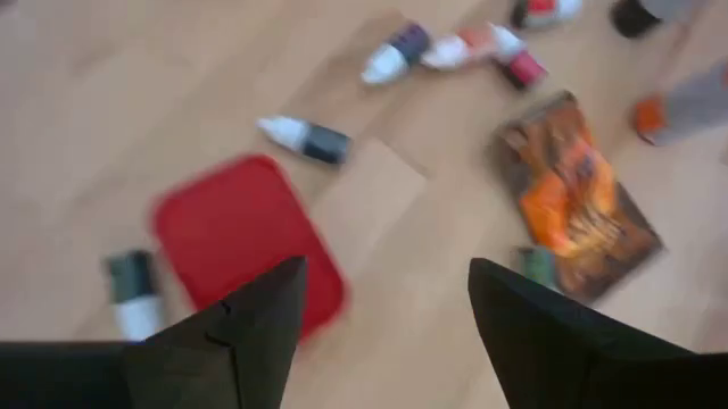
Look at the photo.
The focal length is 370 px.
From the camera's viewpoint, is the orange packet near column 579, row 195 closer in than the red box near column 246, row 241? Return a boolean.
False
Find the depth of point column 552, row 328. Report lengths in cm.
Approximately 6.7 cm.
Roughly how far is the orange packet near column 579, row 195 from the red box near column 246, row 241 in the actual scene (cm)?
I'd say 20.5 cm.
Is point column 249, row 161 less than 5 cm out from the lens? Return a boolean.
False
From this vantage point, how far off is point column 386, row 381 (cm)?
About 20.2 cm.
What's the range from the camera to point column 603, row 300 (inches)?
About 9.1 in.
